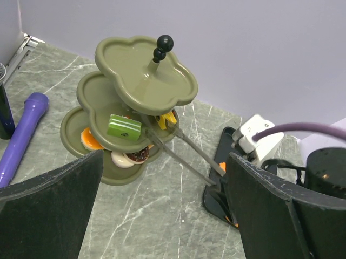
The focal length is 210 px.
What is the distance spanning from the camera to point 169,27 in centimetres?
60.2

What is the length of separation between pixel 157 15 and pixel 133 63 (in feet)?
0.85

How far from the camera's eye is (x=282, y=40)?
2.005 feet

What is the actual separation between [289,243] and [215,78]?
718mm

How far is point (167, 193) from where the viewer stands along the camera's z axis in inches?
22.86

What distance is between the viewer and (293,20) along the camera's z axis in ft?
1.85

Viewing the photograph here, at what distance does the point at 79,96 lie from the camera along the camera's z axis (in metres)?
0.44

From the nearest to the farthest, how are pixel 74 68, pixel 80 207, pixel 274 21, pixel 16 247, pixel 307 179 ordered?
pixel 16 247 → pixel 80 207 → pixel 307 179 → pixel 274 21 → pixel 74 68

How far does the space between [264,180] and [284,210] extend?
22 mm

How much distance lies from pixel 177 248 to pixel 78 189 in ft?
1.60

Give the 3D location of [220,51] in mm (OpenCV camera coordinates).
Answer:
(149, -247, 655)

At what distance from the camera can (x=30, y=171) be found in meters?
0.46

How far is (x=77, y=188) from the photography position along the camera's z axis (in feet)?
0.36

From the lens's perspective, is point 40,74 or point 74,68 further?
point 74,68

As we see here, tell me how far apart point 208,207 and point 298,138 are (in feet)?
2.21

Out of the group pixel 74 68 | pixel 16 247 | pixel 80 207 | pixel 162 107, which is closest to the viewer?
pixel 16 247

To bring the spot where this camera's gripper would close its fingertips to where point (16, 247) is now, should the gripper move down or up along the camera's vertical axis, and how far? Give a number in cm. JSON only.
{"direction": "down", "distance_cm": 2.1}

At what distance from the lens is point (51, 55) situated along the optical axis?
634mm

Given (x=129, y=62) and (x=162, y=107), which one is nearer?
(x=162, y=107)

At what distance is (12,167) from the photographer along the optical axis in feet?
1.42

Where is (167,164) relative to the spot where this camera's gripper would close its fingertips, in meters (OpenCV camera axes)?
(-0.009, 0.082, 0.475)

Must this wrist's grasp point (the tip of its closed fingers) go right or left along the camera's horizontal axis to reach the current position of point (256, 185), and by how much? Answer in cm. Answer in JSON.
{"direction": "right", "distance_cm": 4.4}

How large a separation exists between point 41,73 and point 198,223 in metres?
0.61

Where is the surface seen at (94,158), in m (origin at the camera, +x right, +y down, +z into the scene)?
(-0.049, 0.017, 0.134)

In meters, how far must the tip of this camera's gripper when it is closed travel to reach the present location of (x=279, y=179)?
0.08

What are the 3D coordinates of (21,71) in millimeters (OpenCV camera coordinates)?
(-409, -162, 569)

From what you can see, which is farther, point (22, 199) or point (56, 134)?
point (56, 134)
